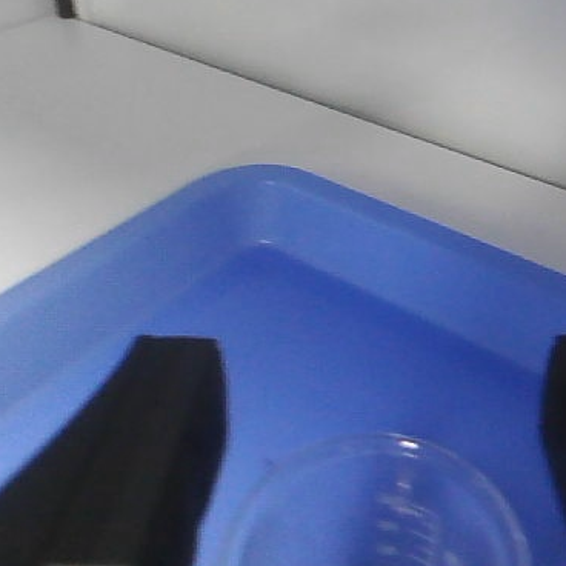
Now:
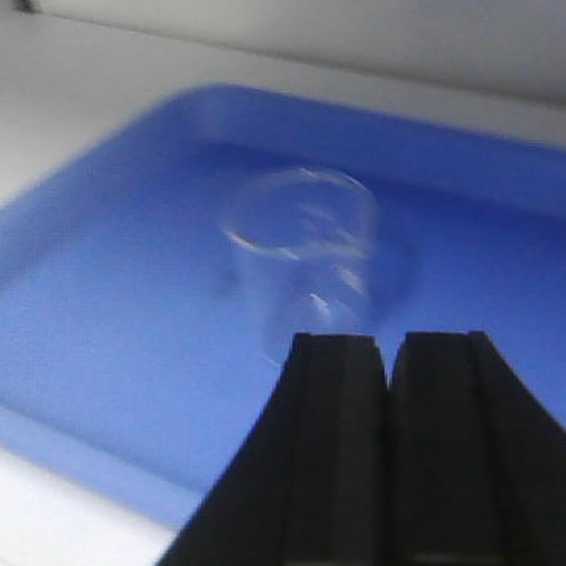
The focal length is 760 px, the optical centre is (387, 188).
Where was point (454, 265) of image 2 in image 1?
out of view
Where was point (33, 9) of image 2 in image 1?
[68, 13]
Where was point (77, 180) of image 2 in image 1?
[47, 312]
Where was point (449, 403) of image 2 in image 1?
on the gripper
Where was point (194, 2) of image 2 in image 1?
[263, 35]
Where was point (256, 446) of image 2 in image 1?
on the gripper
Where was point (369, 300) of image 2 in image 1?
out of view
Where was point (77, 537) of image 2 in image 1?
out of view
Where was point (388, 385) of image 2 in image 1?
on the gripper
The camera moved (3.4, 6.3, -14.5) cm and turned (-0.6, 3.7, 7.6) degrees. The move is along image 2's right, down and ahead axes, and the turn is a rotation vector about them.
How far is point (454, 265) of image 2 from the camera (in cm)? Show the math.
Match in image 1: out of view, so can't triangulate
Estimated depth ≈ 39.2 cm
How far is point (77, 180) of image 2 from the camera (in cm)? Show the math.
Match in image 1: (47, 312)
Lens distortion: small
Without the rotation = (47, 312) rotated by (0.6, -3.7, -7.6) degrees = (7, 356)
Parallax in y = 356 − 180 = 176 px
Pixels from centre = 356 − 188 = 168 px
Depth = (focal length × move down − pixels from centre × move ahead) / parallax = (760 × 6.3 − 168 × (-14.5)) / 176 = (4788 − (-2436)) / 176 = 7224 / 176 = 41.0 cm
